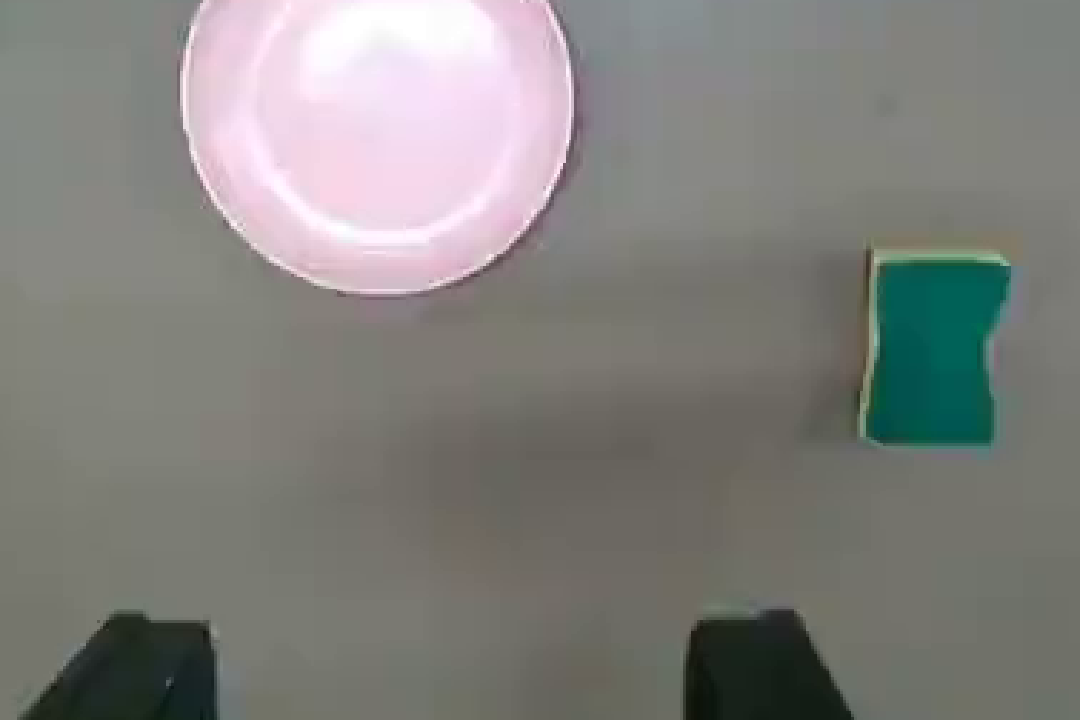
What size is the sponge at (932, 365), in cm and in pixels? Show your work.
Actual size ≈ 10.3 cm
Edge pixels: (927, 444), (940, 250)
Apparent size = √((940 − 927)² + (444 − 250)²) = 194 px
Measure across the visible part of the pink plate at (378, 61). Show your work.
Actual size ≈ 19.8 cm
Edge pixels: (184, 97), (572, 97)
Apparent size = 572 − 184 = 388 px
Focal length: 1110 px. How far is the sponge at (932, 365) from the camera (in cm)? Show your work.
Depth = focal length × actual size ÷ apparent size = 1110 × 10.3 ÷ 194 = 58.9 cm
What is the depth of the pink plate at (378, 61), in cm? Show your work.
Depth = focal length × actual size ÷ apparent size = 1110 × 19.8 ÷ 388 = 56.6 cm
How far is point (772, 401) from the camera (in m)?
0.608
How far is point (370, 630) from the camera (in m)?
0.643
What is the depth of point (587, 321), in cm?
60.2
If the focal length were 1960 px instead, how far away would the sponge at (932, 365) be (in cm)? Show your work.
Depth = focal length × actual size ÷ apparent size = 1960 × 10.3 ÷ 194 = 104.1 cm
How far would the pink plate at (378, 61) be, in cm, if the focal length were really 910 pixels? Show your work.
Depth = focal length × actual size ÷ apparent size = 910 × 19.8 ÷ 388 = 46.4 cm
